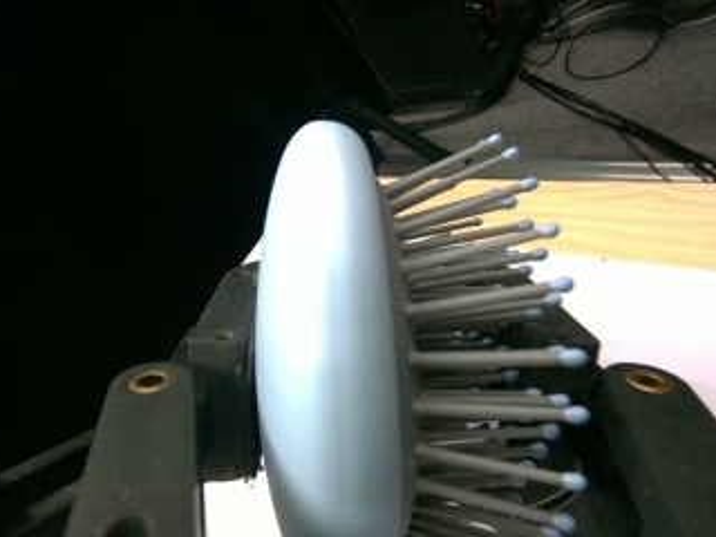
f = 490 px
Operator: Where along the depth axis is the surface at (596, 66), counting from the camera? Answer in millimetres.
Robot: About 1516mm.
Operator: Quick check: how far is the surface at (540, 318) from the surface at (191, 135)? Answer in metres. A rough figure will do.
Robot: About 1.33m.
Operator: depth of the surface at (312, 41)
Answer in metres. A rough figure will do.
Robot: About 1.40m.
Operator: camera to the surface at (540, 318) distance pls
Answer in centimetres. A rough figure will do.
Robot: About 9cm.
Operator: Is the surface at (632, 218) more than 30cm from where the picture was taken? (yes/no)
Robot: Yes.
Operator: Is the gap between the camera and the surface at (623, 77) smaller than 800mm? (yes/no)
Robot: No.
